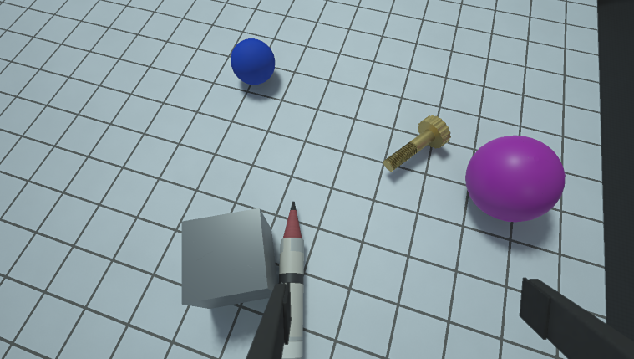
> What's the range from the camera to the spot at column 479, row 57?
346 mm, roughly.
> I want the one farther from the camera, the bolt at column 429, row 134 or the block at column 227, row 259.
The bolt is the farther one.
> depth of the marker at column 293, row 275
Maybe 246 mm.
> Find the distance between the spot at column 362, row 125 and the camera.
Its depth is about 317 mm.
> Let me know the depth of the ball at column 514, row 178.
Approximately 226 mm.
> How far is the spot at column 619, row 48 from me, looking through this camera?
About 1476 mm.
> Estimate the camera's range to the spot at column 2, row 12.
It's roughly 396 mm from the lens.
